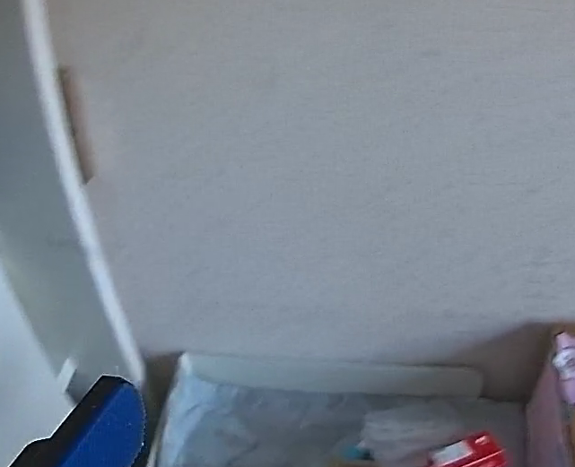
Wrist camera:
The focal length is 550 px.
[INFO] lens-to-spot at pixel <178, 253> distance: 17.6 inches
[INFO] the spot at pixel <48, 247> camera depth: 16.0 inches
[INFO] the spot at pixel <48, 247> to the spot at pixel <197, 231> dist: 4.8 inches
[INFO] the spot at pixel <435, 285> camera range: 17.1 inches
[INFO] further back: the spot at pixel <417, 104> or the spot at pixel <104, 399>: the spot at pixel <417, 104>
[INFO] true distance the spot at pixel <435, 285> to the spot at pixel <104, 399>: 14.5 inches
